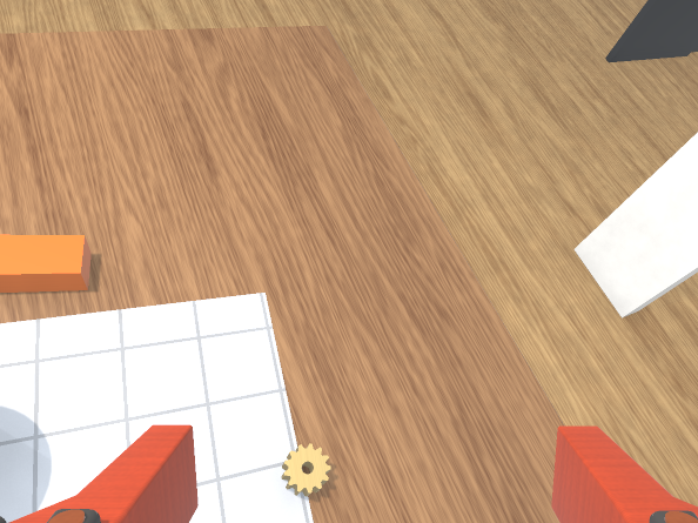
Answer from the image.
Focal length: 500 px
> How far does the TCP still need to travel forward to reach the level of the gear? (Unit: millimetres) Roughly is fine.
The fingertips would draw level with the gear after a forward move of 162 mm.
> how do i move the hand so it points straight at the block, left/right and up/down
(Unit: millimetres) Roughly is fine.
The end effector points straight at the block after shifting 200 mm to the left and 13 mm up.
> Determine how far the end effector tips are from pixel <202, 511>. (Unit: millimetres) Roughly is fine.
The distance from the fingertips to pixel <202, 511> is 212 mm.
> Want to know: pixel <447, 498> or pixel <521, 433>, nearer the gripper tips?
If you compare pixel <447, 498> and pixel <521, 433>, the one nearest the gripper jaws is pixel <447, 498>.
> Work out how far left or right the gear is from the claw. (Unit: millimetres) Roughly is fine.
To be in line with the gear, the fingertips should slide 41 mm to the left.
